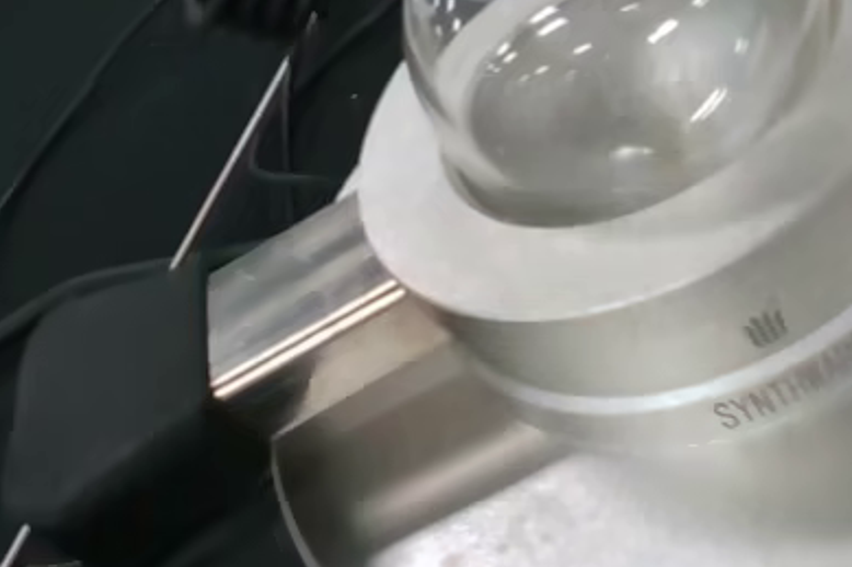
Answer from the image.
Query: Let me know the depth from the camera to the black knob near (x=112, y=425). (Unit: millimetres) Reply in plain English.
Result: Looking through the camera, the black knob near (x=112, y=425) is about 175mm away.
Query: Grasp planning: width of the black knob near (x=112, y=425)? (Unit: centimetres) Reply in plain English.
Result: The true width of the black knob near (x=112, y=425) is 3.0cm.
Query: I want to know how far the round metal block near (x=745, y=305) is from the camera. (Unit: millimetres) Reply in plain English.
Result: From the lens, the round metal block near (x=745, y=305) is about 144mm away.
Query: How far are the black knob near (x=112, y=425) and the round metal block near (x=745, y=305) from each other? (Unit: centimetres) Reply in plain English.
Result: The black knob near (x=112, y=425) and the round metal block near (x=745, y=305) are 8.4cm apart.
